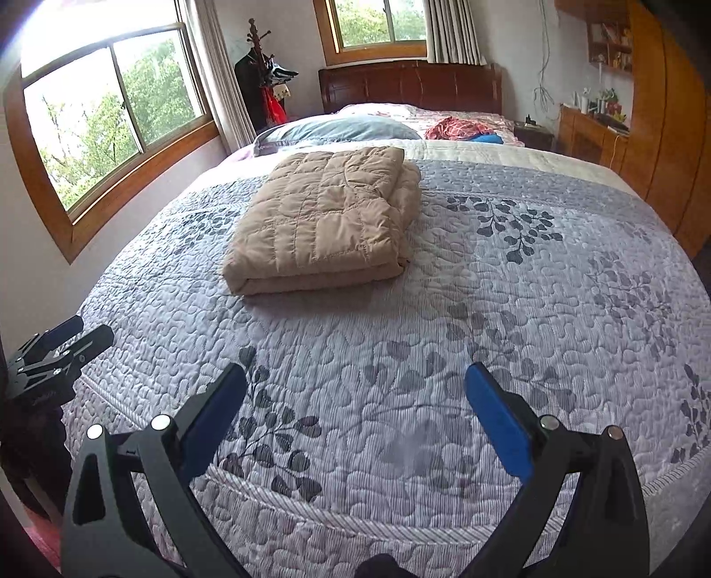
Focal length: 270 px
Can you tell how far the spot at pixel (x=445, y=135) is from the camera?
1: 66.4 centimeters
2: 142.8 centimeters
3: 14.3 centimeters
4: 30.8 centimeters
-> 2
In this picture, how far from the camera is the spot at pixel (x=575, y=383)?
1: 41.7 centimeters
2: 174.5 centimeters
3: 20.4 centimeters
4: 85.3 centimeters
-> 3
how far the spot at pixel (x=575, y=383) from the spot at pixel (x=445, y=135)
1: 349.9 centimeters
2: 1571.7 centimeters
3: 165.1 centimeters
4: 741.6 centimeters
-> 3
Find the depth of the spot at pixel (x=465, y=408).
1: 21.8 centimeters
2: 38.8 centimeters
-> 1
I need to know: is the spot at pixel (x=385, y=469) nearer the camera than the spot at pixel (x=495, y=118) is?
1: No
2: Yes
-> 2
depth of the spot at pixel (x=346, y=181) relative to the spot at pixel (x=312, y=491), how much more
1: 10.8 centimeters
2: 15.8 centimeters
3: 23.0 centimeters
4: 33.5 centimeters
-> 2
